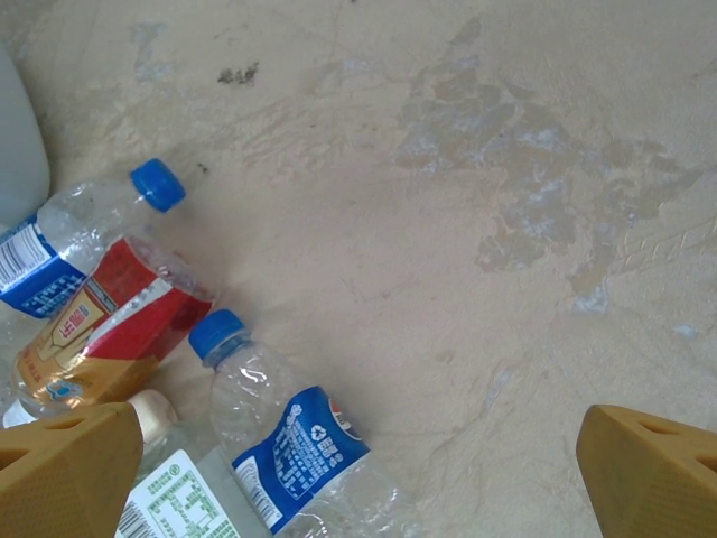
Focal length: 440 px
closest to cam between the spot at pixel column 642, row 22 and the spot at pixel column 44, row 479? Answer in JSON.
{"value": "spot at pixel column 44, row 479"}

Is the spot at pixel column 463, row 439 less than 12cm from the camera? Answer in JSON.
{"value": false}

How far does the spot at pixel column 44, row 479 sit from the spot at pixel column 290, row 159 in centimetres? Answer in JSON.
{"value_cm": 25}

